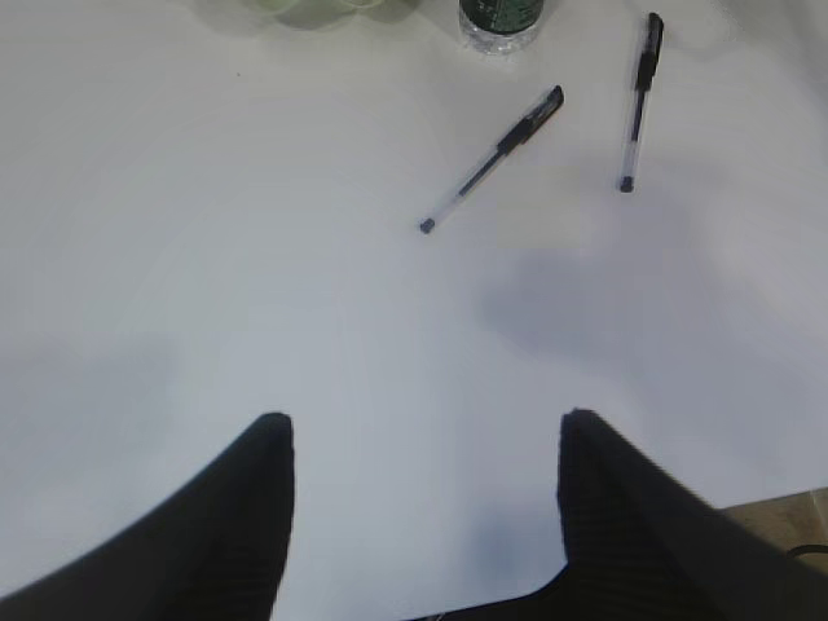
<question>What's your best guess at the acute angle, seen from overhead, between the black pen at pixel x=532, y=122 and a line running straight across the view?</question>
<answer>Roughly 46°</answer>
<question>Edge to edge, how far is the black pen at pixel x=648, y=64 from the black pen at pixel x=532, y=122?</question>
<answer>Roughly 5 centimeters</answer>
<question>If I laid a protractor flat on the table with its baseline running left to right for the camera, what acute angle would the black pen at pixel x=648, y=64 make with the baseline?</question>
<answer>Roughly 76°</answer>
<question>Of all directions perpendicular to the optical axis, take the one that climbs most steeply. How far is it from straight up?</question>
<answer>Roughly 75°</answer>
